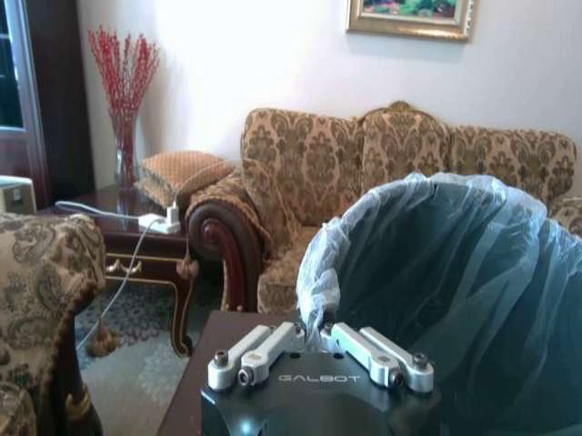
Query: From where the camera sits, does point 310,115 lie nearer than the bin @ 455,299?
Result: nope
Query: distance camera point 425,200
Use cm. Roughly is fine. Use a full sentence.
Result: The estimated depth of point 425,200 from the camera is 25 cm.
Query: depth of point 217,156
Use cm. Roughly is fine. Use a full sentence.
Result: In this image, the depth of point 217,156 is roughly 194 cm.
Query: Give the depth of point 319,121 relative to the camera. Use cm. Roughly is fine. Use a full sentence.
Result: Point 319,121 lies at roughly 185 cm from the camera.
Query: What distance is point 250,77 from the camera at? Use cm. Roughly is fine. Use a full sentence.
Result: Point 250,77 has a depth from the camera of 205 cm.
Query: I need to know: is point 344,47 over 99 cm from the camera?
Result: yep
